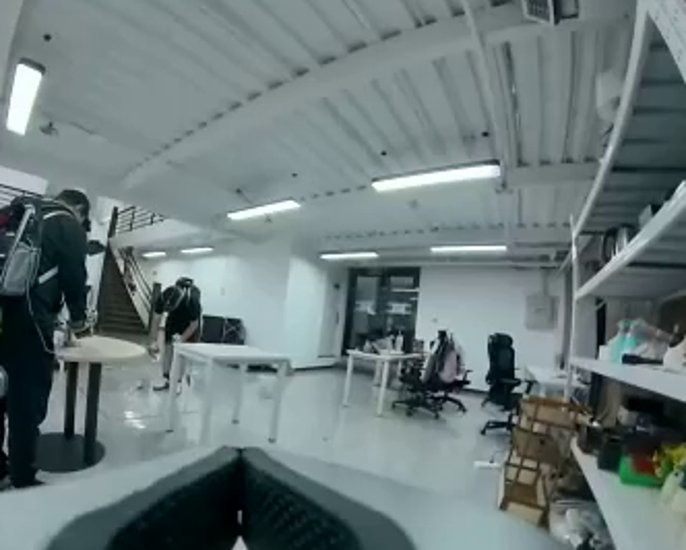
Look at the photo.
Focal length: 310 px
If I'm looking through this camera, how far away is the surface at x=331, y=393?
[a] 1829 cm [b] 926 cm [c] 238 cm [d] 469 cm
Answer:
[d] 469 cm
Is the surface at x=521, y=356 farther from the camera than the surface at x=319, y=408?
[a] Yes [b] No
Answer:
[a] Yes
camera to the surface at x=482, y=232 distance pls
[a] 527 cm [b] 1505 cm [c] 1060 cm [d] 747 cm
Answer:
[a] 527 cm
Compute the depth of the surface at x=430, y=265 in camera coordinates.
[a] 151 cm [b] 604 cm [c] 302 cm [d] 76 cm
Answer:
[b] 604 cm
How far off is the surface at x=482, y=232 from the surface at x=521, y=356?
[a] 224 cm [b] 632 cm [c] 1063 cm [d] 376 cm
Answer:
[a] 224 cm
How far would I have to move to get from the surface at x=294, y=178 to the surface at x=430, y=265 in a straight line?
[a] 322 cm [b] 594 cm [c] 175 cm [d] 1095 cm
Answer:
[a] 322 cm
